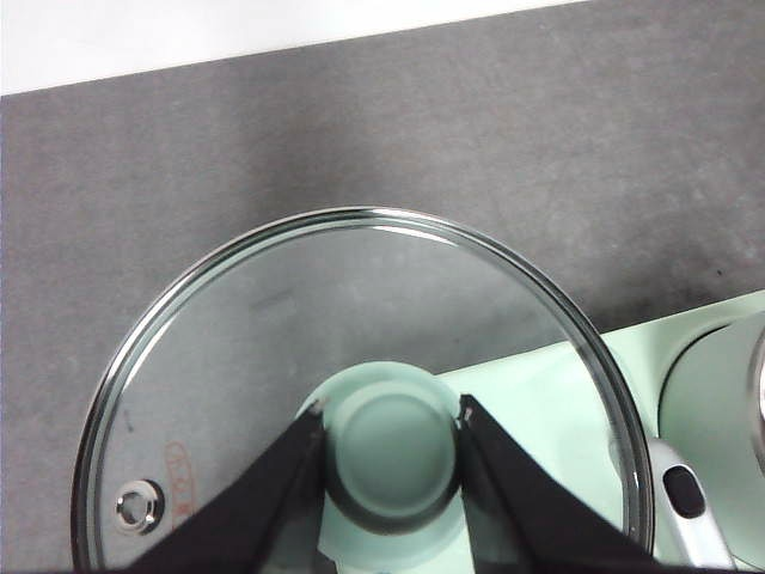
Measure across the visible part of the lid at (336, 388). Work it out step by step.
True span ≈ 15.1 cm
Edge pixels: (99, 387), (626, 391)
Apparent span = sqrt((626 - 99)^2 + (391 - 387)^2) = 527 px
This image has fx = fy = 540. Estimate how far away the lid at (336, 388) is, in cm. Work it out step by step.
Depth = focal length * true span / apparent span = 540 * 15.1 / 527 = 15.5 cm
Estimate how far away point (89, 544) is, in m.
0.14
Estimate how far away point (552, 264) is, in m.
0.43
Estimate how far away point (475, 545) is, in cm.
10.5
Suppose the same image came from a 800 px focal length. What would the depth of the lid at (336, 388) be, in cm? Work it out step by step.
Depth = focal length * true span / apparent span = 800 * 15.1 / 527 = 22.9 cm
